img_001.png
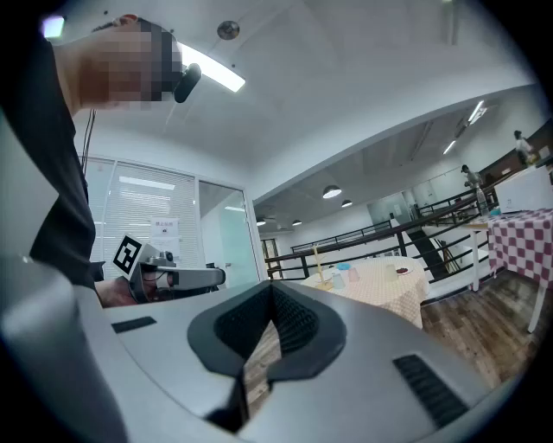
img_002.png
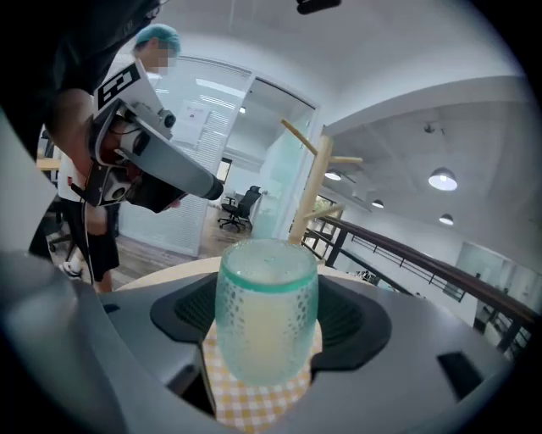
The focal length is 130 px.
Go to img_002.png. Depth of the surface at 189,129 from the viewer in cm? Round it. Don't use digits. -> One hundred ten centimetres
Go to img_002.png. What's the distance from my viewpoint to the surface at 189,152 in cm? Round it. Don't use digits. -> One hundred seventeen centimetres
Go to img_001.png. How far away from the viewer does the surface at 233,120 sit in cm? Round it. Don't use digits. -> Two hundred thirteen centimetres
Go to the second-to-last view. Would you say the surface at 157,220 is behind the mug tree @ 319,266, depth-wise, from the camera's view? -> Yes
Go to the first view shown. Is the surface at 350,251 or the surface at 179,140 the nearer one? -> The surface at 179,140
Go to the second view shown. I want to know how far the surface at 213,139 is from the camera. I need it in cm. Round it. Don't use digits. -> One hundred twenty-one centimetres
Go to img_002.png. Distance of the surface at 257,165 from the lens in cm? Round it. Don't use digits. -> Four hundred twenty-eight centimetres
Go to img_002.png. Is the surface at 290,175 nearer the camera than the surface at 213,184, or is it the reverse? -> The surface at 213,184
